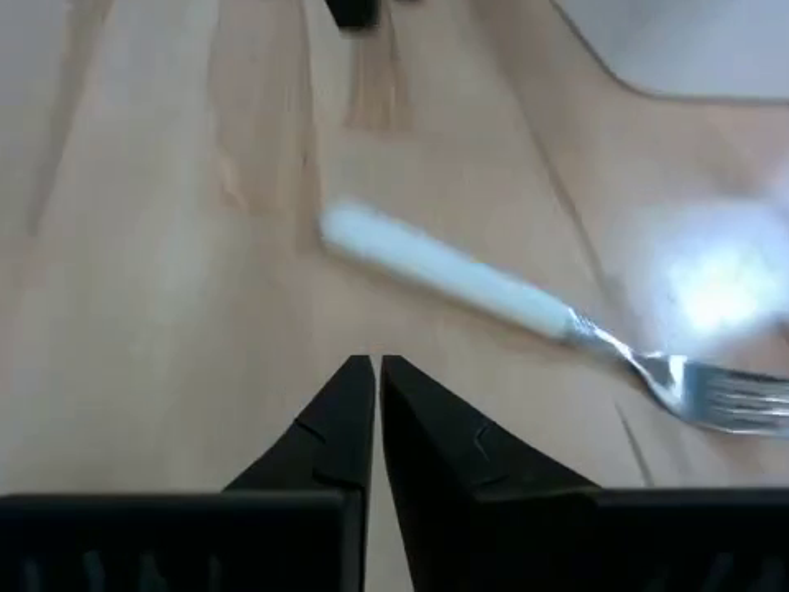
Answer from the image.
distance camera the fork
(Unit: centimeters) 17.1 cm.
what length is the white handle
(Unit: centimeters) 9.0 cm.
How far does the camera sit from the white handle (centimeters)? 18.3 cm.
